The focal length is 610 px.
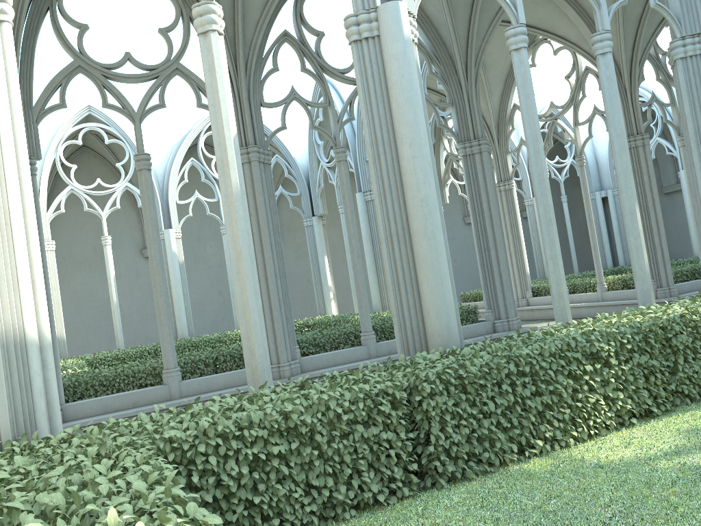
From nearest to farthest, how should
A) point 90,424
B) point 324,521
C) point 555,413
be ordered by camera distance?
point 324,521, point 555,413, point 90,424

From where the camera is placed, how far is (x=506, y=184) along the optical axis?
1782cm

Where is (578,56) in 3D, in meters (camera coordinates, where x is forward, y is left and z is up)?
(15.18, -5.69, 5.16)

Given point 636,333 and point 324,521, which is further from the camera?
point 636,333

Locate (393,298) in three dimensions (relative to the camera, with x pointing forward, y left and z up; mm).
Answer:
(5508, -394, -320)

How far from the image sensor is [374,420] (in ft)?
13.6

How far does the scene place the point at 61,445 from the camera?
3.69 meters

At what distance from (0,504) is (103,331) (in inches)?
759

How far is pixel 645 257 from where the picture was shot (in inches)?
271

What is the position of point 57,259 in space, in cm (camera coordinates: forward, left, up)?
(1999, 966, 12)

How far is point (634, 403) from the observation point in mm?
5283

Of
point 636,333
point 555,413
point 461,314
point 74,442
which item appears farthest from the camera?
point 461,314

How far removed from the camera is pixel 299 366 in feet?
31.9

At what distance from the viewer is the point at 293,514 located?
3785 mm

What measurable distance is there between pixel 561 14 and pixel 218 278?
46.5 ft

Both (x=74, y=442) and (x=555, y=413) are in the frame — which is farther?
(x=555, y=413)

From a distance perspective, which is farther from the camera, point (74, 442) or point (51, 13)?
point (51, 13)

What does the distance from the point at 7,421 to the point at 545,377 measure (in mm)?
3819

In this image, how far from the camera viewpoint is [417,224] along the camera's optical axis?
17.7 feet

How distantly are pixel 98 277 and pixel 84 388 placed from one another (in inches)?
495

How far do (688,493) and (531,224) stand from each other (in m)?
20.7

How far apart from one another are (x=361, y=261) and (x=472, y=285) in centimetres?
1727

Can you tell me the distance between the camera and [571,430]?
15.9 feet
